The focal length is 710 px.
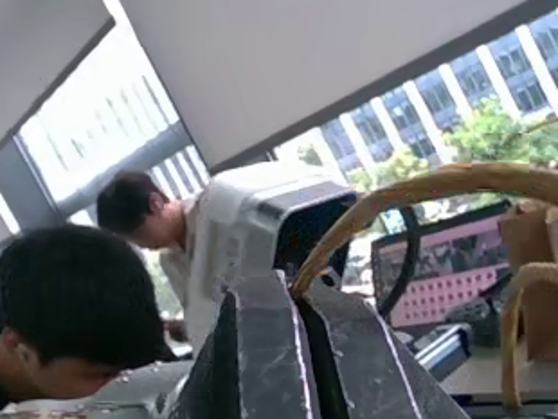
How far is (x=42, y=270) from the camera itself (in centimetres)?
83.3

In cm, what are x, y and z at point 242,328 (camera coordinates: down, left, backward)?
(1.3, 0.4, -7.6)

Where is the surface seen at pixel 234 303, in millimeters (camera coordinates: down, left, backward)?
(11, 5, -82)

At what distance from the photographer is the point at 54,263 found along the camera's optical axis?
83.8 centimetres

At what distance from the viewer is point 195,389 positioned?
7.5 centimetres

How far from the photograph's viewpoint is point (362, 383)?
0.07 metres

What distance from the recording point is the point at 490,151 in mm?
1119

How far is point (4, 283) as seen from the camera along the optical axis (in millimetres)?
848

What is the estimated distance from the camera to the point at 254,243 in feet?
0.70

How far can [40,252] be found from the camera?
84.5 cm

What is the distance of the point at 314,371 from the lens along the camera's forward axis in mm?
73
